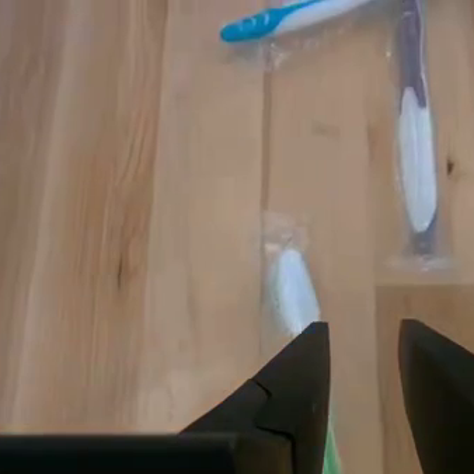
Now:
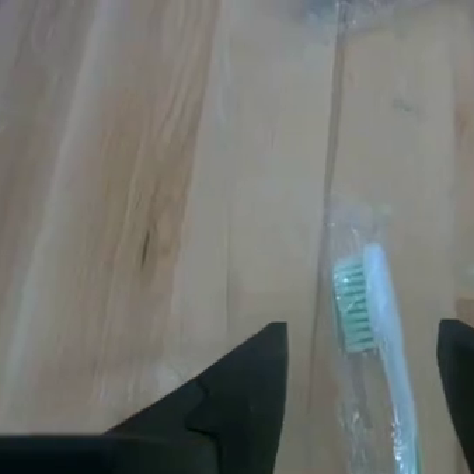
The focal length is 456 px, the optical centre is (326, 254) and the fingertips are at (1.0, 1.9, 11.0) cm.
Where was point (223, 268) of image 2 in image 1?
[184, 283]
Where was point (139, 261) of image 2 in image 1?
[116, 283]
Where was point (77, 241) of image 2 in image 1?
[65, 272]
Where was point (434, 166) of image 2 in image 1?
[350, 179]
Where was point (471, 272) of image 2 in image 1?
[385, 264]
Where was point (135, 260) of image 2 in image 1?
[112, 282]
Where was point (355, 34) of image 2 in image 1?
[280, 72]
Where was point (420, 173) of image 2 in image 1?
[339, 186]
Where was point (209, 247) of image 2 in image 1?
[171, 267]
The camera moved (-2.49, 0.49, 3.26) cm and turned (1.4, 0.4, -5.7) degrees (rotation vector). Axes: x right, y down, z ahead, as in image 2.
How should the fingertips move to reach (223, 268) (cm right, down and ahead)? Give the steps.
In image 1: (184, 283)
Lens distortion: small
Corrected for the turn = (184, 283) rotated by (-1.4, -0.4, 5.7) degrees = (178, 280)
Shift in x = 178 − 223 = -45 px
Pixels from centre = 178 − 326 = -148 px
Depth = (focal length × move right − pixels from centre × move ahead) ÷ shift = (456 × (-2.49) − (-148) × 3.26) ÷ (-45) = (-1135.44 − (-482.48)) ÷ (-45) = -652.96 ÷ (-45) = 14.5 cm
Right of the camera = (x − centre x) × depth ÷ focal length = (223 − 326) × 14.5 ÷ 456 = -3.3 cm
Down from the camera = (y − centre y) × depth ÷ focal length = (268 − 254) × 14.5 ÷ 456 = 0.4 cm
Offset = (right, down, depth) − fingertips = (-3.3, 0.4, 14.5) − (1.0, 1.9, 11.0) = (-4.3, -1.5, 3.5) cm
Between the fingers? no
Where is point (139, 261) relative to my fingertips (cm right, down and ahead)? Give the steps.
In image 1: (116, 283)
Lens distortion: small
Corrected for the turn = (116, 283) rotated by (-1.4, -0.4, 5.7) degrees = (109, 273)
Shift in x = 109 − 139 = -30 px
Pixels from centre = 109 − 326 = -217 px
Depth = (focal length × move right − pixels from centre × move ahead) ÷ shift = (456 × (-2.49) − (-217) × 3.26) ÷ (-30) = (-1135.44 − (-707.42)) ÷ (-30) = -428.02 ÷ (-30) = 14.3 cm
Right of the camera = (x − centre x) × depth ÷ focal length = (139 − 326) × 14.3 ÷ 456 = -5.9 cm
Down from the camera = (y − centre y) × depth ÷ focal length = (261 − 254) × 14.3 ÷ 456 = 0.2 cm
Offset = (right, down, depth) − fingertips = (-5.9, 0.2, 14.3) − (1.0, 1.9, 11.0) = (-6.9, -1.7, 3.3) cm
Between the fingers? no
